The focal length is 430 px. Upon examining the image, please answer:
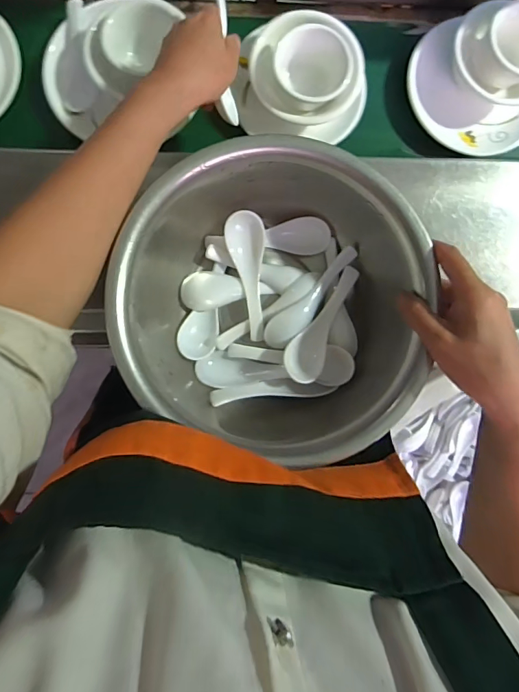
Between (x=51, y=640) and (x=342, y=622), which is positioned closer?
(x=51, y=640)

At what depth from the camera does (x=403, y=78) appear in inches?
17.26

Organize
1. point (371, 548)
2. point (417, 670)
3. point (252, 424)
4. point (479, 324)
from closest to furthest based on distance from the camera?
point (417, 670)
point (371, 548)
point (479, 324)
point (252, 424)

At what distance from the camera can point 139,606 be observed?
19.2 cm

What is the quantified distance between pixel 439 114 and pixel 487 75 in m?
0.065

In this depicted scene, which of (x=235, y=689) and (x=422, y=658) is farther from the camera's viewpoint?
(x=422, y=658)

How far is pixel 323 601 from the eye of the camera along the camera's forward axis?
23.0 cm

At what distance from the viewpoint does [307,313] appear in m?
0.391

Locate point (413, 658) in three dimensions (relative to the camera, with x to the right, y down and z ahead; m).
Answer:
(0.066, 0.128, 0.209)

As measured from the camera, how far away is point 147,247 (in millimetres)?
342

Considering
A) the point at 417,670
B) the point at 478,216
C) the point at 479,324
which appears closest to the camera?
the point at 417,670

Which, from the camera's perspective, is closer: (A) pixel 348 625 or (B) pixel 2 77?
(A) pixel 348 625

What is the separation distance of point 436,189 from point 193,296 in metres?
0.276

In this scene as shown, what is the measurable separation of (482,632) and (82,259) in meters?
0.303

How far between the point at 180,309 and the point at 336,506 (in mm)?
223

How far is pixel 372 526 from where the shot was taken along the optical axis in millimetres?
256

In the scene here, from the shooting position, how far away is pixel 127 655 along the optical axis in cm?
17.7

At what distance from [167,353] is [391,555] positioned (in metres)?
0.222

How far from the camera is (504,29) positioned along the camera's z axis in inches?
15.89

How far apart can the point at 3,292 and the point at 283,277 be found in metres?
0.227

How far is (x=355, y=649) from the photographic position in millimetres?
213

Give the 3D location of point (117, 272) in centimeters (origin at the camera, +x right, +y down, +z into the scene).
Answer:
(-10.8, -6.0, 31.7)

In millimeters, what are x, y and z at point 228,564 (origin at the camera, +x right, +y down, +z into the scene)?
(-15, 100, 226)
